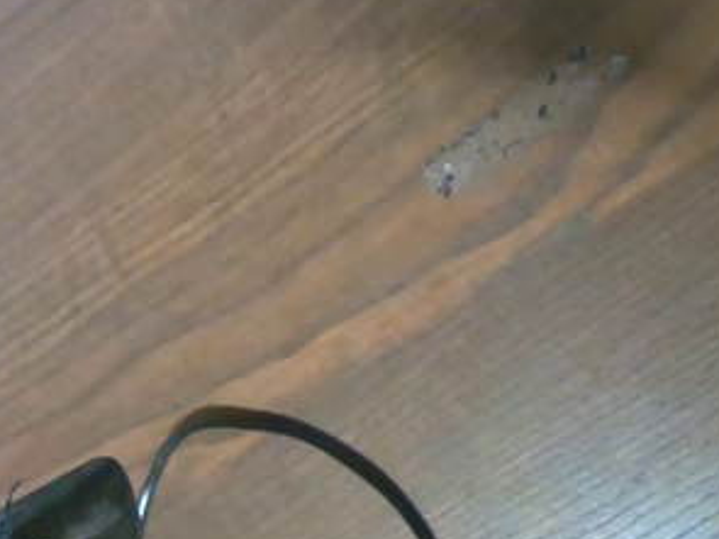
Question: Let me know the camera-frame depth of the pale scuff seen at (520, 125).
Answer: Around 277mm.

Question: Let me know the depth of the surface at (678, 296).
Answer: Around 252mm.

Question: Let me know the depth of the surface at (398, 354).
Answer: Around 292mm.

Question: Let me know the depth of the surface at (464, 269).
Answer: Around 283mm.

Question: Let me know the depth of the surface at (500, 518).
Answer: Around 274mm.

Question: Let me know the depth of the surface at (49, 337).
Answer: Around 354mm.

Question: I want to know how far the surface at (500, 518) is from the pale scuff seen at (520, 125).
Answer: Around 139mm.

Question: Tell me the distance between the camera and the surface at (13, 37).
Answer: Around 369mm.

